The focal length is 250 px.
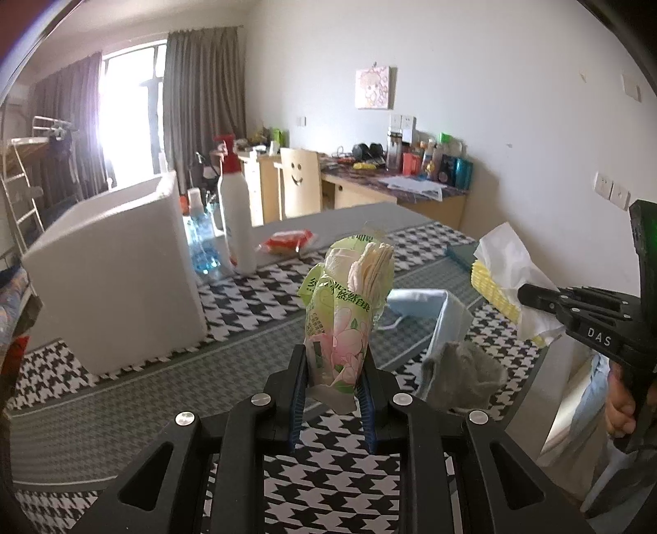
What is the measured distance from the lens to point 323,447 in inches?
6.58

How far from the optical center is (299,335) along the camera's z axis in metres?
0.266

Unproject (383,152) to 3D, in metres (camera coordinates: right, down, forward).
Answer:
(0.306, -0.769, 1.286)

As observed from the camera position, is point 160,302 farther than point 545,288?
Yes

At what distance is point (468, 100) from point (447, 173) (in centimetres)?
42.1

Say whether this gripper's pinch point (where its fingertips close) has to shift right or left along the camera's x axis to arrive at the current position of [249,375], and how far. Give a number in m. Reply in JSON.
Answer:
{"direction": "left", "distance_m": 0.076}

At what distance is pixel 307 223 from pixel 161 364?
0.398m

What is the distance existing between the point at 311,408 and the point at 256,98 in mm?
3485

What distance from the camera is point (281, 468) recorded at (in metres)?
0.150

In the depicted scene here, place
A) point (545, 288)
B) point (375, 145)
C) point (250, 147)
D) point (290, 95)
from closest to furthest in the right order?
point (545, 288)
point (375, 145)
point (290, 95)
point (250, 147)

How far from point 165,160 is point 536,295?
3872 mm

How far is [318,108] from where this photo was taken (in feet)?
5.557

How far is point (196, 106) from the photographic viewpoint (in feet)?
7.945

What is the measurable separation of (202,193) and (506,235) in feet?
10.675

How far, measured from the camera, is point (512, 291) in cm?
18.1

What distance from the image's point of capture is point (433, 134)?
1.075 metres

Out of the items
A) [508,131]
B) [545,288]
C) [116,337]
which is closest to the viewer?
[545,288]

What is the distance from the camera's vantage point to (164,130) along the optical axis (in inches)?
92.11

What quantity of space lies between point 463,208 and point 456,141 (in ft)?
1.129

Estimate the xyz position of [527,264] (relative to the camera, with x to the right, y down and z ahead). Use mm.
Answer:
(172, -19, 171)

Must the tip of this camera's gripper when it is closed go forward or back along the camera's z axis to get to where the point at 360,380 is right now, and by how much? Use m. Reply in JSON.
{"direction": "back", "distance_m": 0.036}

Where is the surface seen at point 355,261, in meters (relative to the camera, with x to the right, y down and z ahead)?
(0.011, -0.011, 0.114)

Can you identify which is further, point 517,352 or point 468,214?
point 468,214

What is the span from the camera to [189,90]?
2.217 m

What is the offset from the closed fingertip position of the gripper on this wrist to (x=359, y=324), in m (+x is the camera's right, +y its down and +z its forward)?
(0.012, -0.020, -0.031)

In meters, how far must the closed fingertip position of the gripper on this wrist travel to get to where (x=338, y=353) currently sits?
0.039
